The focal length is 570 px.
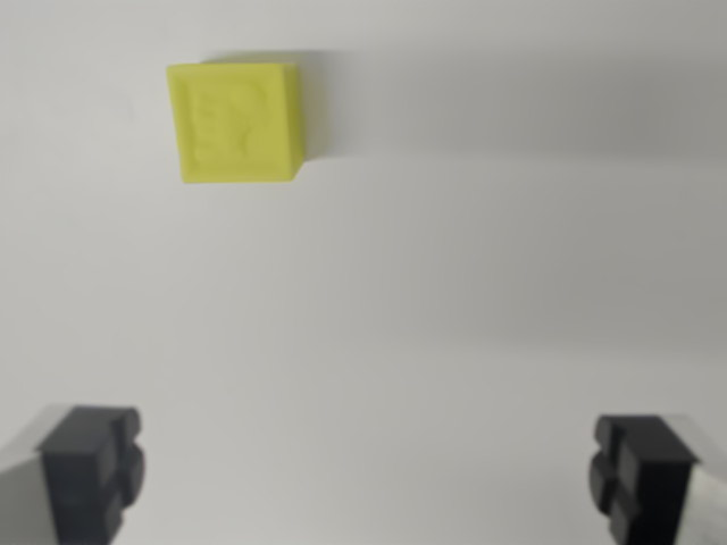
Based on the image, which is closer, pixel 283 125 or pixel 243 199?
pixel 283 125

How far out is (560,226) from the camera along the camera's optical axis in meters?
0.335

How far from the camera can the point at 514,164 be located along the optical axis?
32.4 cm

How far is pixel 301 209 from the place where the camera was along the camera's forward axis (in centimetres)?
33.3

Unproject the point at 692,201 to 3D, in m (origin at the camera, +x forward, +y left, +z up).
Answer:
(0.329, -0.182, 0.041)

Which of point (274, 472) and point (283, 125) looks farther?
point (274, 472)

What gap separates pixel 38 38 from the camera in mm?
306

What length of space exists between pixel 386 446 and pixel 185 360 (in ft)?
0.468

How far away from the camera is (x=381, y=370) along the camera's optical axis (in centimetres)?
36.7

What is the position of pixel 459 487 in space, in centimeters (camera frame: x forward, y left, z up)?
(39.3, -5.9, -14.5)

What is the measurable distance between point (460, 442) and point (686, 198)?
0.665 feet

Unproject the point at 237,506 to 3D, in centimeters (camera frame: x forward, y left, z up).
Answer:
(40.0, 9.3, -16.1)

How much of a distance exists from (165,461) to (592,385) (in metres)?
0.285

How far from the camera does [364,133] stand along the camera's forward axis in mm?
319

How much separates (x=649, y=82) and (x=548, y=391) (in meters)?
0.190

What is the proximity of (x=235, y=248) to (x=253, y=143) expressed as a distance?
0.086m

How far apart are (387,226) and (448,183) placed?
4.2cm

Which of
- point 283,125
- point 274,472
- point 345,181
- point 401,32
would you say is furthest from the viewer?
point 274,472

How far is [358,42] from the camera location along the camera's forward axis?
0.996 feet

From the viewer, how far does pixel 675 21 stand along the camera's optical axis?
0.299 m

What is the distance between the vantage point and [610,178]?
0.325 meters

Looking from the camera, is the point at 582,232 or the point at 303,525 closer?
the point at 582,232

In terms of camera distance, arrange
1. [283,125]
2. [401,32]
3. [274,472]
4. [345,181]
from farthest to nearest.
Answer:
[274,472] → [345,181] → [401,32] → [283,125]
